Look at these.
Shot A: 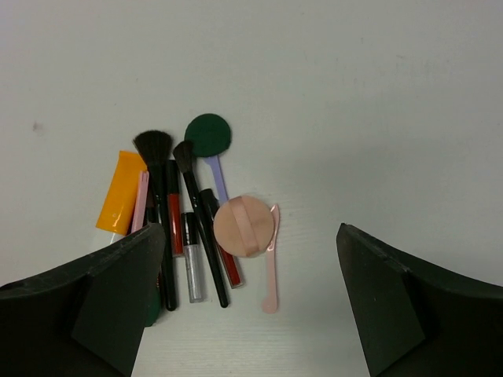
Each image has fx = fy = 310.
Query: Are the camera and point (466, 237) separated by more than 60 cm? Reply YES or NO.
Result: NO
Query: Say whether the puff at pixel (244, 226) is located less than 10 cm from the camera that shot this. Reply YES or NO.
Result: NO
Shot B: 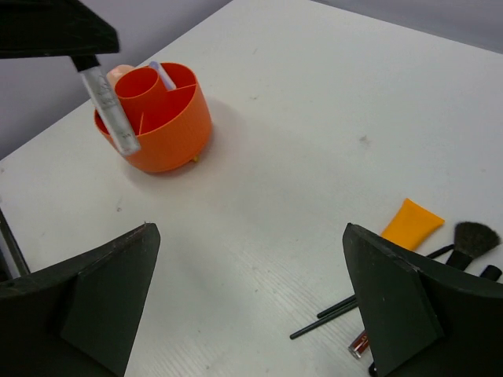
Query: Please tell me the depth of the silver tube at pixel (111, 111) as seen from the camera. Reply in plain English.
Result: 19.4 cm, roughly.
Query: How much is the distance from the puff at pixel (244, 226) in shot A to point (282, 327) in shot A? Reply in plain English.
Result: Around 10.0 cm, point to point.
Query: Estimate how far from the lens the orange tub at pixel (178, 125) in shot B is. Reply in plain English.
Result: It's 38.7 cm away.
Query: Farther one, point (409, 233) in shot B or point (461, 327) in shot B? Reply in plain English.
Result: Point (409, 233) in shot B lies farther out.
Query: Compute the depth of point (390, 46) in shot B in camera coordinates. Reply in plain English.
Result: I'd estimate 51.6 cm.
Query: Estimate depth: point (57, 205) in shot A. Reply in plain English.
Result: 35.5 cm or so.
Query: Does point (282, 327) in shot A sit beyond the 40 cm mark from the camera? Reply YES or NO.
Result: NO
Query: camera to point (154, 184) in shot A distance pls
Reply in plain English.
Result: Somewhere near 32.6 cm.
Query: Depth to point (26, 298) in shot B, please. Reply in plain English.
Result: About 6.4 cm from the camera.
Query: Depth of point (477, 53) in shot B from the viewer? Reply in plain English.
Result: Maybe 46.8 cm.
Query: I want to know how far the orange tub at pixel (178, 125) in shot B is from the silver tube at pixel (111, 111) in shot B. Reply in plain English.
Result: That's roughly 19.5 cm.
